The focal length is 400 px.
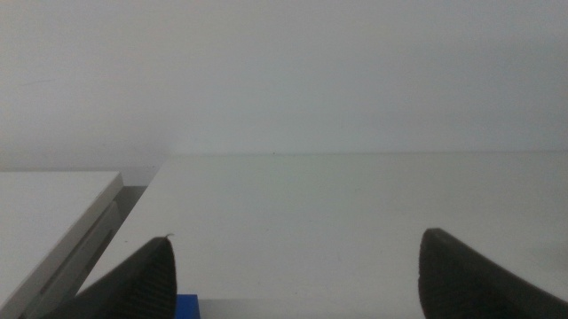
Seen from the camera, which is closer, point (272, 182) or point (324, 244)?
point (324, 244)

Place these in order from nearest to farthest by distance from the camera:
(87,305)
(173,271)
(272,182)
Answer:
1. (87,305)
2. (173,271)
3. (272,182)

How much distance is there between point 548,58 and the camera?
56.9cm

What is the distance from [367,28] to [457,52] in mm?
133

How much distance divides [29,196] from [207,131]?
257mm

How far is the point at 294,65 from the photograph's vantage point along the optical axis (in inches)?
23.04

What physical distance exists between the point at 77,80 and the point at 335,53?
386 mm

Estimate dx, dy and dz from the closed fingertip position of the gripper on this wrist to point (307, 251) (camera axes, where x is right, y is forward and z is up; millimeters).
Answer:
(22, 309, -67)

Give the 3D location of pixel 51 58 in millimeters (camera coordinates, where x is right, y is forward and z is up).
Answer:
(-340, 593, 150)

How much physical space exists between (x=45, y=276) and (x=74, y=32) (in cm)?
34.6

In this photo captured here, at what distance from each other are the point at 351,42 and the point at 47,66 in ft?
1.469

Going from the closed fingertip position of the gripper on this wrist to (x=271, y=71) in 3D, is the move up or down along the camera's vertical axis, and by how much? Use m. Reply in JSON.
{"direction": "up", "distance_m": 0.161}

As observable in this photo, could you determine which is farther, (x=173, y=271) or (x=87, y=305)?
(x=173, y=271)

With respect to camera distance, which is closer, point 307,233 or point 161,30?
point 307,233

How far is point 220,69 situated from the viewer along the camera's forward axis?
1.942ft

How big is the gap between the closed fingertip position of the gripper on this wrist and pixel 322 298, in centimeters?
26.9

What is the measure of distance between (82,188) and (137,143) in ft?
0.394

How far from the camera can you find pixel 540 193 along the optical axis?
52.2 cm

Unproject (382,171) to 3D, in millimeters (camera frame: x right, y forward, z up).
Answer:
(145, 587, -17)

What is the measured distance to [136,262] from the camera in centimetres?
9.8

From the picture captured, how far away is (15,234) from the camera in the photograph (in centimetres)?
46.3

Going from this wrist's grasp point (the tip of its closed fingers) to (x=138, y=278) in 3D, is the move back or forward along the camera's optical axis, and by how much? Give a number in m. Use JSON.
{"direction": "back", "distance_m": 0.027}

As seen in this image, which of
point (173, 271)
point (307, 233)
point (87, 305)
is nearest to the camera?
point (87, 305)

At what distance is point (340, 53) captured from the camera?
1.888 ft

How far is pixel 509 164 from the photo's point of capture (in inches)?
23.54

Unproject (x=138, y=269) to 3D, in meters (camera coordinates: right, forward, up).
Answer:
(-0.034, 0.095, -0.026)

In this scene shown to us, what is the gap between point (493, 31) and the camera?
556 millimetres
